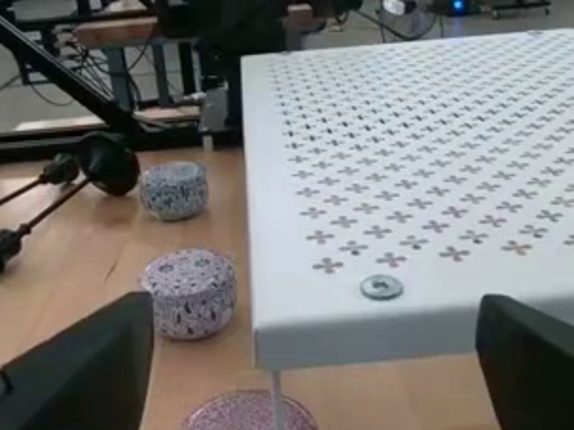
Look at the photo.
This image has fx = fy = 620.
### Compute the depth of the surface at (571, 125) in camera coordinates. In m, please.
It's about 0.25m away.

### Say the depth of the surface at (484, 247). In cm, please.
The surface at (484, 247) sits about 17cm away.

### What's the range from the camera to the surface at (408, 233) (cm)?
17cm from the camera.

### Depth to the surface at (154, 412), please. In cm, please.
33cm from the camera.

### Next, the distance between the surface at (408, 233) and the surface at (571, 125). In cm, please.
They're about 12cm apart.

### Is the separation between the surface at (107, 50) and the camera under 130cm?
no

